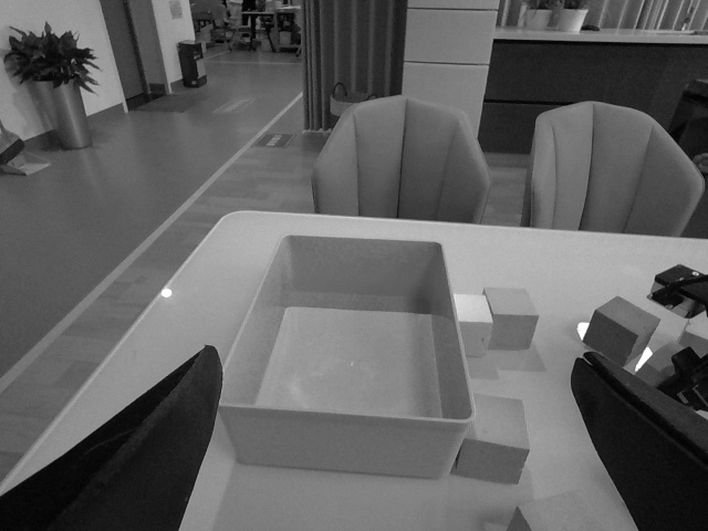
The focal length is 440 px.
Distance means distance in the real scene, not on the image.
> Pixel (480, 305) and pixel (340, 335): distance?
Roughly 0.196 m.
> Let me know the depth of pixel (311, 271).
The camera is 0.683 m from pixel (311, 271).
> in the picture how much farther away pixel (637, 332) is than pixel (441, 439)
Roughly 0.147 m.
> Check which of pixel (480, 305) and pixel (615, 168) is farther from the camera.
That would be pixel (615, 168).
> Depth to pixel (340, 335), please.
I'd say 0.623 m.
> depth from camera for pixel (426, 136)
About 0.992 m.
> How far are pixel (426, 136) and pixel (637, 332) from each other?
Roughly 0.618 m in a straight line.
